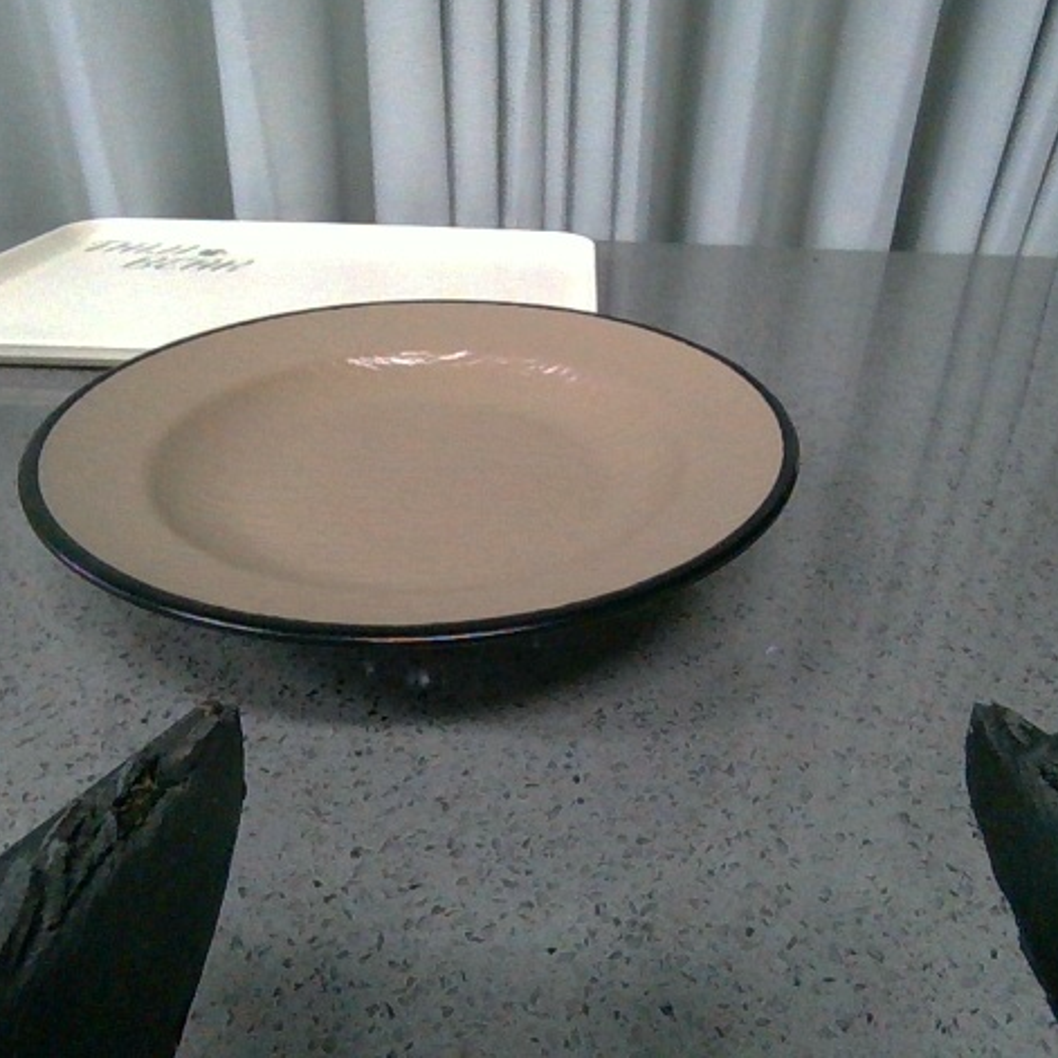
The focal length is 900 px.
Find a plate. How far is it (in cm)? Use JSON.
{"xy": [389, 472], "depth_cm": 30.8}
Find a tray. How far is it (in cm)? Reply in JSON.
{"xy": [95, 293], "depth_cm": 54.0}
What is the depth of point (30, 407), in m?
0.397
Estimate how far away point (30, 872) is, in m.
0.070
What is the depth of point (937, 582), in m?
0.289
